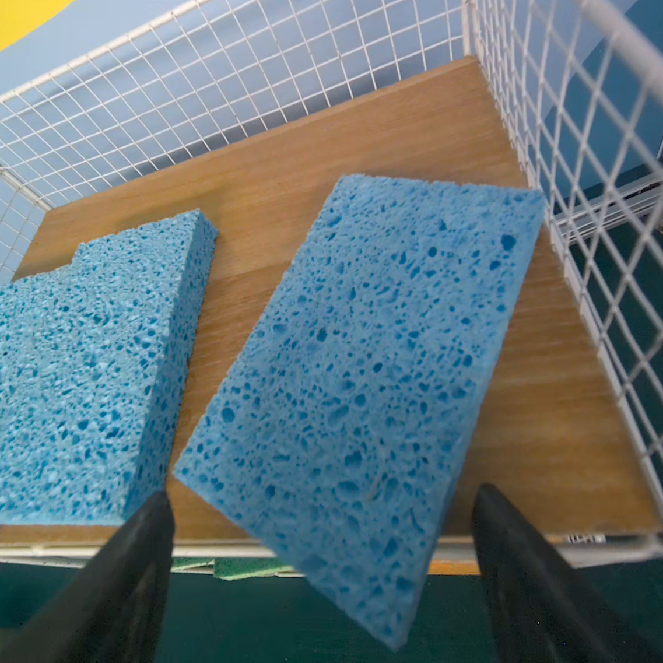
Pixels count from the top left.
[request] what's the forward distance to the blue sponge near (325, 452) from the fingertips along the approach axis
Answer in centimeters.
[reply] In the gripper's forward direction, the gap from the tips to the blue sponge near (325, 452) measures 1.5 cm.
